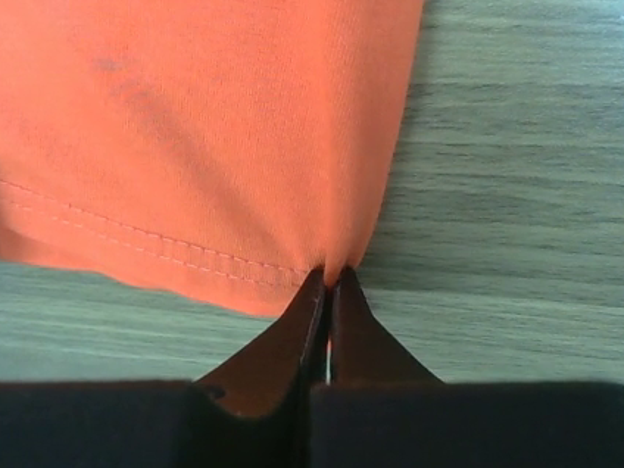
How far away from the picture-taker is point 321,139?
119 mm

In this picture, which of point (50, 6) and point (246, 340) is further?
point (246, 340)

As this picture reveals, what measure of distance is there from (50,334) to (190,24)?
14.4 centimetres

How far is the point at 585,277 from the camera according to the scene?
13.1 cm

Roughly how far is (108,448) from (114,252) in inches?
5.26

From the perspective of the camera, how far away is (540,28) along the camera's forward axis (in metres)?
0.097

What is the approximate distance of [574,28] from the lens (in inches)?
3.74

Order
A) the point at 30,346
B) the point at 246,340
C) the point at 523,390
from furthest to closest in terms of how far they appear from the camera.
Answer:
the point at 30,346
the point at 246,340
the point at 523,390

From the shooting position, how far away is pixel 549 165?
0.114 meters

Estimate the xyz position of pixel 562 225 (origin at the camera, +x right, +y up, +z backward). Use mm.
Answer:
(55, 2, -123)

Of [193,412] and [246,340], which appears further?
[246,340]

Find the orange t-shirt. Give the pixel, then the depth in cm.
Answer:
[175, 41], 11.5 cm

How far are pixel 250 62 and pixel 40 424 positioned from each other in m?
0.091

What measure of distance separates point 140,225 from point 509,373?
0.109 m

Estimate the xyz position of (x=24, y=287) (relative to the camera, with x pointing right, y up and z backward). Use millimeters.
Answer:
(-94, -17, -197)

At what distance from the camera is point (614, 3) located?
9.1 centimetres

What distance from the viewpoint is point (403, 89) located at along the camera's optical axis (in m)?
0.110

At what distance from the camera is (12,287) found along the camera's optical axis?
0.651ft
